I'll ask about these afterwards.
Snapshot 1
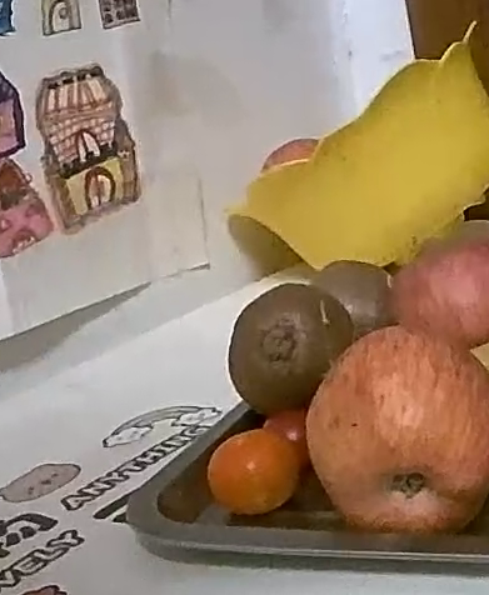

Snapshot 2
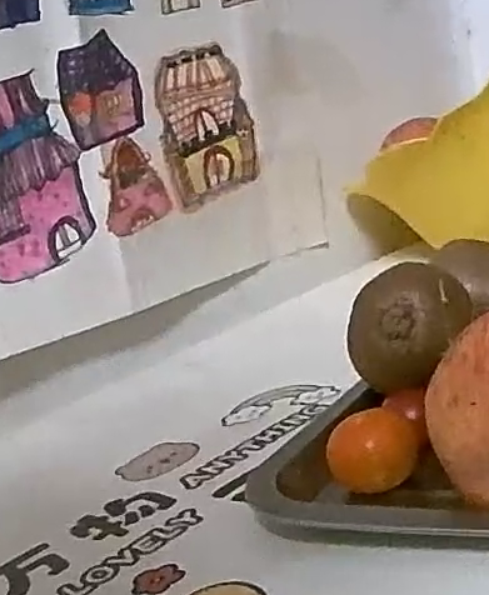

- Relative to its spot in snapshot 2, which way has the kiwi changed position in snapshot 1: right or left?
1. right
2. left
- 2
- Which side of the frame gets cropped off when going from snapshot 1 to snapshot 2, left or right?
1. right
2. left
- 1
